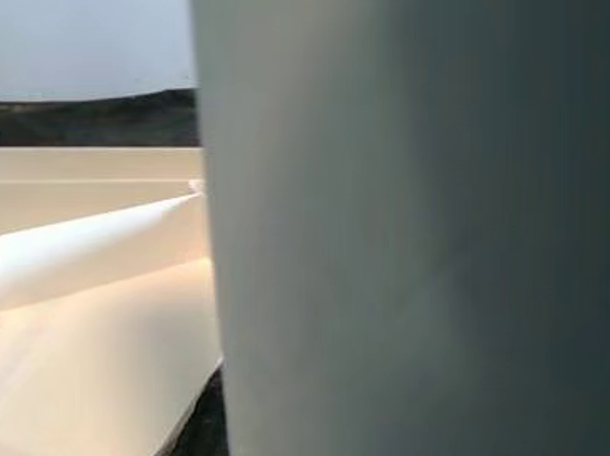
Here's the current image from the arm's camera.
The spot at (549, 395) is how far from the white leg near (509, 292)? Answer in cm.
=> 0.9 centimetres
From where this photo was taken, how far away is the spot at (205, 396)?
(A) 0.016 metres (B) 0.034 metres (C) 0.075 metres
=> C
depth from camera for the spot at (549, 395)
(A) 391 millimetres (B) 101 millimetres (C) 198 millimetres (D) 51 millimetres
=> D
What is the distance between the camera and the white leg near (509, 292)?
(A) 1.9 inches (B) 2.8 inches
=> A
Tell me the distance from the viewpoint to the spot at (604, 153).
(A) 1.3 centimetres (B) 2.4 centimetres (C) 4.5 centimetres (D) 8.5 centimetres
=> C
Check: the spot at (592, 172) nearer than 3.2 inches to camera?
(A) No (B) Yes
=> B
